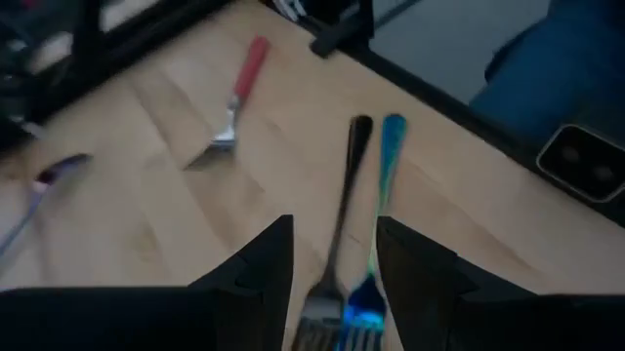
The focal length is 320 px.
To close the gap between the red-handled fork at 241,90 and the dark grey fork at 347,199 by moving only the red-handled fork at 241,90, which way should the arm slide it in the image, left or right? Return JSON. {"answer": "right"}
If a laser pointer held at the red-handled fork at 241,90 put its dot on the blue-handled fork at 388,185, in which direction across the image was it shining, left or right? Return JSON. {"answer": "right"}
Relative to the blue-handled fork at 388,185, does the gripper go toward or away from it when sliding slightly left in the camera's view? Return JSON. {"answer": "away from"}
